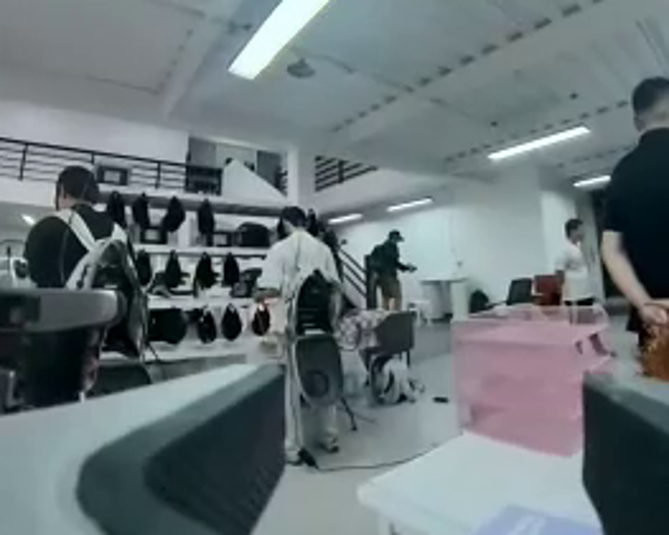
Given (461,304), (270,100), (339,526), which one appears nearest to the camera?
(339,526)

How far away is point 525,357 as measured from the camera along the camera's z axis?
2.511ft

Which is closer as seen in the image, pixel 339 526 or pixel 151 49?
pixel 339 526

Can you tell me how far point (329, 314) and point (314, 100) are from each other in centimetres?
231.2

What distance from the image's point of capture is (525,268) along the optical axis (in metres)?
5.17

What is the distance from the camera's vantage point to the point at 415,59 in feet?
9.15

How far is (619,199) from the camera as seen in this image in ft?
3.66

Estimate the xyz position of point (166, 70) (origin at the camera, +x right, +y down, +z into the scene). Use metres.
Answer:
(-1.507, -1.597, 3.003)

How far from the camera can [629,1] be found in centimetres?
159.2

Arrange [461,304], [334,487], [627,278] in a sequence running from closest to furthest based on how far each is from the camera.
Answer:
[627,278] < [334,487] < [461,304]

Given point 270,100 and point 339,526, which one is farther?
point 270,100

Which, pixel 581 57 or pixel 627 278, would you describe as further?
pixel 581 57

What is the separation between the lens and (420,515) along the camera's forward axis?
623 millimetres

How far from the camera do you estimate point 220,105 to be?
12.249 feet

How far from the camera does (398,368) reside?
3683mm

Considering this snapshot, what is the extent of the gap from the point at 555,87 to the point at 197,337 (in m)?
4.04

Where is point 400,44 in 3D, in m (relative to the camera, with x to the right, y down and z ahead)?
(0.448, -1.698, 2.588)

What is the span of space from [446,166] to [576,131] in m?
2.16

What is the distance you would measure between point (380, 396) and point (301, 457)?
1.35 metres

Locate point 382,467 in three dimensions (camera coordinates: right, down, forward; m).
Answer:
(0.260, 1.281, 2.391)

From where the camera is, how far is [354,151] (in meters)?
4.61

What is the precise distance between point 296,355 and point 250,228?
5.110 ft

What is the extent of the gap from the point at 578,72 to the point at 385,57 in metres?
1.85
